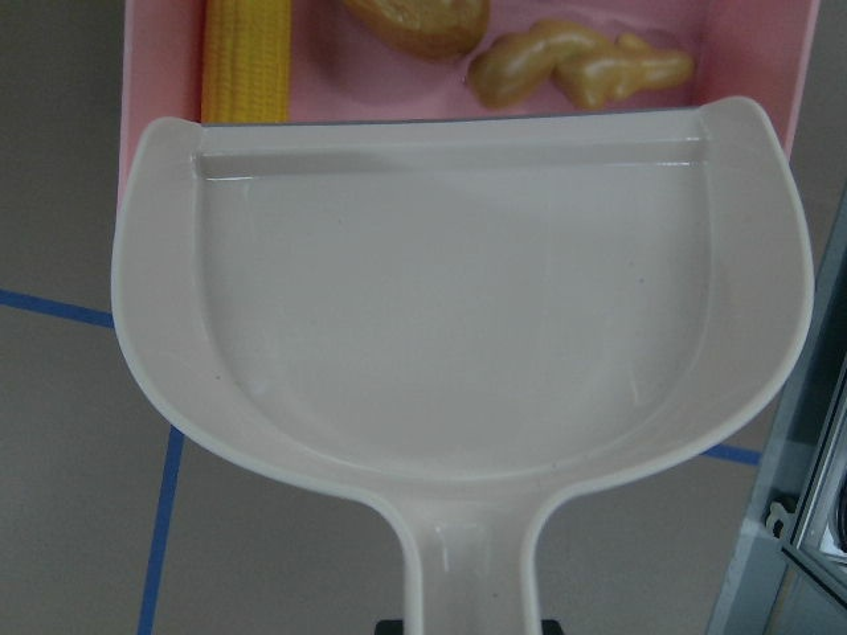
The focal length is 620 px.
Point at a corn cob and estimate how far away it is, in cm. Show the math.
Position in the image: (248, 32)
Endpoints: (203, 61), (289, 61)
Size in pixels = 289 - 203 = 86 px
True size ~ 4.8 cm
Depth = focal length * true size / size in pixels = 620 * 4.8 / 86 = 34.6 cm
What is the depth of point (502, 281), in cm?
21.8
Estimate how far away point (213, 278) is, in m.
0.219
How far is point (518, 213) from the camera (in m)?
0.223
